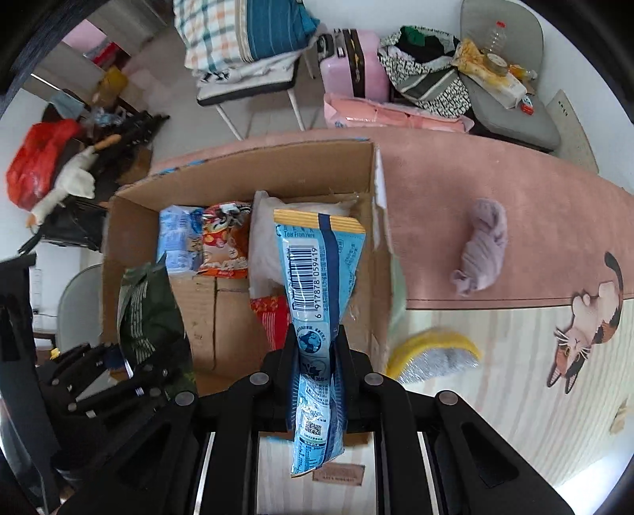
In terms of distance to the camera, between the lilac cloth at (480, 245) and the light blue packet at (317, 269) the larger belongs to the lilac cloth.
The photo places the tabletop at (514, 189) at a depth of 24.5 cm.
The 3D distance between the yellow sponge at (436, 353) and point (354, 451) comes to 18.1 cm.
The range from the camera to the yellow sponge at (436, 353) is 22.7 cm.
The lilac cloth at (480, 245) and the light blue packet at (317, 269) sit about 22.8 cm from each other.
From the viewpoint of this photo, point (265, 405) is 6.8 cm away.
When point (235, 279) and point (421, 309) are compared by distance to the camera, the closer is point (421, 309).
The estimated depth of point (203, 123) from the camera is 120.9 cm.
